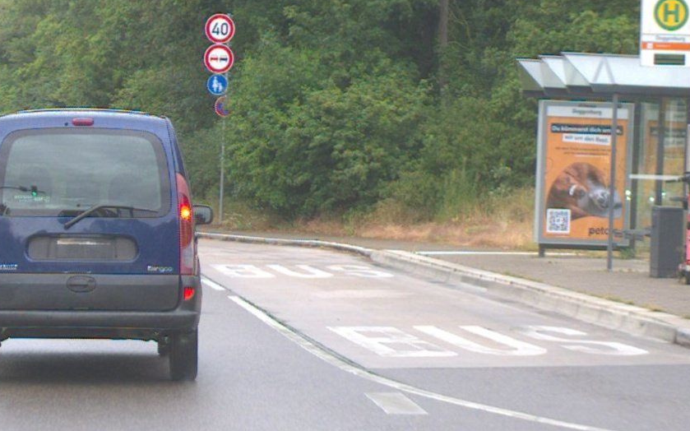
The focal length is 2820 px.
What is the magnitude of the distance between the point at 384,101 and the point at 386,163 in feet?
5.92

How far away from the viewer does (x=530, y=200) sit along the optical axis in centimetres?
5061

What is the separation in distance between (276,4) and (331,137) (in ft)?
16.8

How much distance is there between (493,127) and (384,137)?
2.60 m

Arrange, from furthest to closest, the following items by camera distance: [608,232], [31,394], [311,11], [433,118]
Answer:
[311,11] > [433,118] > [608,232] > [31,394]

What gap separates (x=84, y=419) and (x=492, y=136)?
119 ft

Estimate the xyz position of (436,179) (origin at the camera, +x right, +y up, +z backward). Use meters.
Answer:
(1.67, 0.66, -52.03)

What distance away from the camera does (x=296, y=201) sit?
55368 millimetres

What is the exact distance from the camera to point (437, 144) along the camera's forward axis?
54.0 metres

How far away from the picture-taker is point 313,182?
55429 millimetres

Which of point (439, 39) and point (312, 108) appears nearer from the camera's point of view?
point (312, 108)

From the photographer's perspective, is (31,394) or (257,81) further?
(257,81)

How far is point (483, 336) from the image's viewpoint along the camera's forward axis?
23.8 meters

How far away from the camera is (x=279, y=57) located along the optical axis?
5567cm

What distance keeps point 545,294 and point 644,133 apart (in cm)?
977

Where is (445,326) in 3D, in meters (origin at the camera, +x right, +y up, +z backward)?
(0.90, -0.99, -25.32)

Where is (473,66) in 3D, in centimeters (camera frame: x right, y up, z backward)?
(255, 296, -5642)

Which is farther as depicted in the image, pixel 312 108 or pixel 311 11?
pixel 311 11

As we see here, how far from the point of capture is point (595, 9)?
5196cm

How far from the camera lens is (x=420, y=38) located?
5595 cm

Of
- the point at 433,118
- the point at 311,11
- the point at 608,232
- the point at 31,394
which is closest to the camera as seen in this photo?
the point at 31,394

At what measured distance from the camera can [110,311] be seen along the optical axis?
18.0 meters

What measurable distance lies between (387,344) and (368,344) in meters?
0.15
